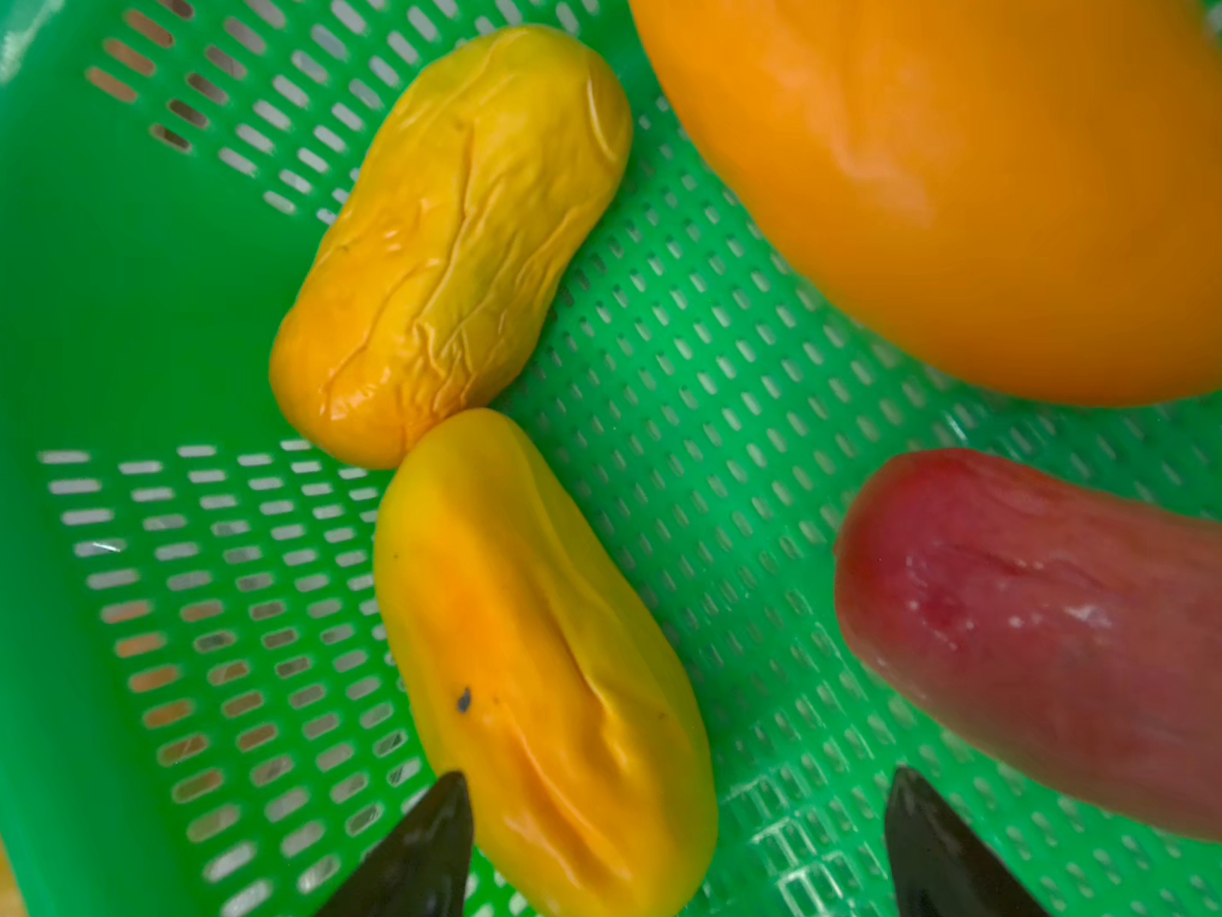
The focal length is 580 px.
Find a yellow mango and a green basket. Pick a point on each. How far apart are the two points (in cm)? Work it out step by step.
Yellow mango: pixel (489, 179), depth ≈ 13.9 cm
Green basket: pixel (152, 90), depth ≈ 13.4 cm
Offset across the image ≈ 7.9 cm
Depth offset = 13.9 - 13.4 = 0.5 cm
Total distance = √(offset across the image² + depth offset²) = √(7.9² + 0.5²) = 7.9 cm
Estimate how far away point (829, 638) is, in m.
0.153
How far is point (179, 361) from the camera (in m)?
0.151
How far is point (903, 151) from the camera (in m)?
0.096
